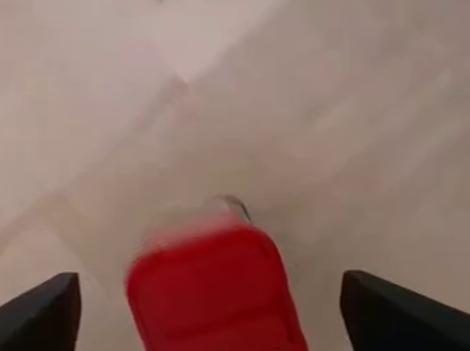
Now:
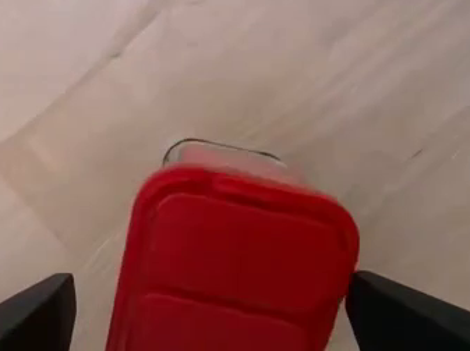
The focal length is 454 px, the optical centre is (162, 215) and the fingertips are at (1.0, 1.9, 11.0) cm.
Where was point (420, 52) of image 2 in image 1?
[380, 123]
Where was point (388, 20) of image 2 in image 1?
[354, 100]
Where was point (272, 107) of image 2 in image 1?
[267, 165]
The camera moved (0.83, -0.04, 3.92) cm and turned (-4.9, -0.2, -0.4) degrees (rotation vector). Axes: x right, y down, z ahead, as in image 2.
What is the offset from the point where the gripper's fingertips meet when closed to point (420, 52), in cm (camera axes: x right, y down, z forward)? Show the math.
Match in image 1: (380, 123)
Lens distortion: small
Without the rotation = (380, 123) rotated by (4.9, 0.2, 0.4) degrees = (387, 83)
Shift in x = 387 − 420 = -33 px
Pixels from centre = 387 − 162 = 225 px
Depth = (focal length × move right − pixels from centre × move ahead) / shift = (454 × 0.83 − 225 × 3.92) / (-33) = (376.82 − 882) / (-33) = -505.18 / (-33) = 15.3 cm
Right of the camera = (x − centre x) × depth / focal length = (420 − 162) × 15.3 / 454 = 8.7 cm
Down from the camera = (y − centre y) × depth / focal length = (52 − 215) × 15.3 / 454 = -5.5 cm
Offset = (right, down, depth) − fingertips = (8.7, -5.5, 15.3) − (1.0, 1.9, 11.0) = (7.7, -7.4, 4.3) cm
Between the fingers? no
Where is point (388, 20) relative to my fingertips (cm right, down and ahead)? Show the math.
Match in image 1: (354, 100)
Lens distortion: small
Without the rotation = (354, 100) rotated by (4.9, 0.2, 0.4) degrees = (362, 59)
Shift in y = 59 − 20 = 39 px
Pixels from centre = 59 − 215 = -156 px
Depth = (focal length × move down − pixels from centre × move ahead) / shift = (454 × (-0.04) − (-156) × 3.92) / 39 = (-18.16 − (-611.52)) / 39 = 593.36 / 39 = 15.2 cm
Right of the camera ≈ 7.7 cm
Down from the camera ≈ -6.6 cm
Offset = (right, down, depth) − fingertips = (7.7, -6.6, 15.2) − (1.0, 1.9, 11.0) = (6.7, -8.5, 4.2) cm
Between the fingers? no
